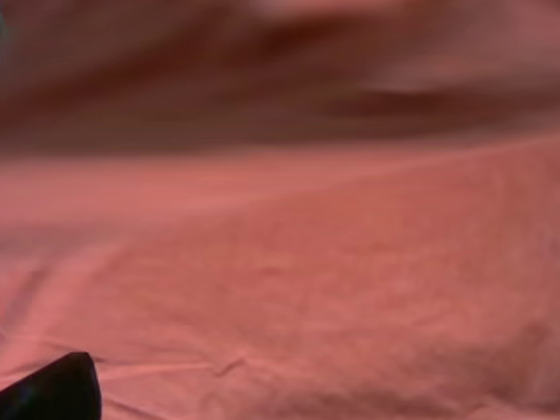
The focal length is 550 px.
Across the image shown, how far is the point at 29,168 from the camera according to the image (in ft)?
0.98

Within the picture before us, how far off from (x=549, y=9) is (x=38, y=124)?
247 millimetres

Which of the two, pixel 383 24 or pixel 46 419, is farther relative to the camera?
pixel 383 24

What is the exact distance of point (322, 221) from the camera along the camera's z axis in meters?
0.24

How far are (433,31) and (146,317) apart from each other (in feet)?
0.66

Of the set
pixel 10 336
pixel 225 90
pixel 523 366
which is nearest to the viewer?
pixel 523 366

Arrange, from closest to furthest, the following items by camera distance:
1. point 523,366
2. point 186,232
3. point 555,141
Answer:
1. point 555,141
2. point 523,366
3. point 186,232

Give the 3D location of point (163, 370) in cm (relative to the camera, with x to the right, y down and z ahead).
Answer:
(-5.9, 8.3, 29.9)

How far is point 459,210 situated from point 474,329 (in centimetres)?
5.1

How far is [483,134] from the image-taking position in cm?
20.7

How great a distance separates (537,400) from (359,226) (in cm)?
10.4

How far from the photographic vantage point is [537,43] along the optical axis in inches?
7.53

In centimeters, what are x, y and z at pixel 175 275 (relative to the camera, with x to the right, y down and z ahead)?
(-5.1, 3.2, 28.3)

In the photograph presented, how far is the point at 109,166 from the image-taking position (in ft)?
0.92

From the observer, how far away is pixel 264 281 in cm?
26.2

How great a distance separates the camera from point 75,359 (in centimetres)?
9.4

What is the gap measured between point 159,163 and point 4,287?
0.14m

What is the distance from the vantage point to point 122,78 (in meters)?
0.27

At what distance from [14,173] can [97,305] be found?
8.1cm

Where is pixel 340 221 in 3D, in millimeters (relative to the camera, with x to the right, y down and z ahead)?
(27, 5, 239)

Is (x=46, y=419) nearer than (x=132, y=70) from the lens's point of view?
Yes

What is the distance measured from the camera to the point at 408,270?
23.1 cm

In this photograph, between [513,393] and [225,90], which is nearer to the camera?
[513,393]
